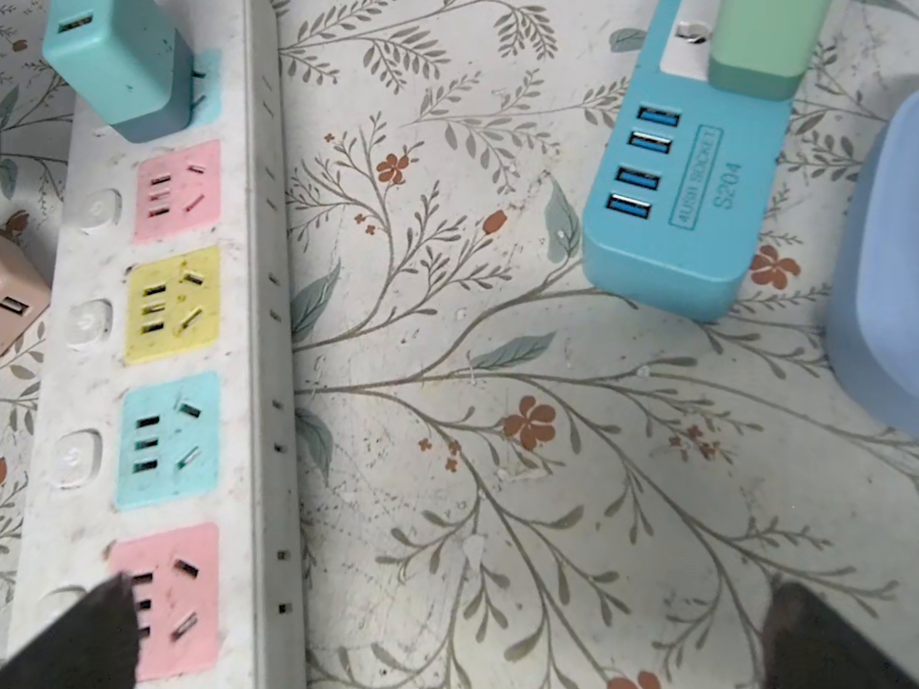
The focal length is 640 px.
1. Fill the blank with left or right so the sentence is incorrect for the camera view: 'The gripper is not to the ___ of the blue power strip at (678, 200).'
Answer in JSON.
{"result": "left"}
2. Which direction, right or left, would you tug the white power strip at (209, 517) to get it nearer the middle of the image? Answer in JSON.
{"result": "right"}
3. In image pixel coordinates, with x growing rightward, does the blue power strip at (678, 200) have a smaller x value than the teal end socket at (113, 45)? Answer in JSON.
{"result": "no"}
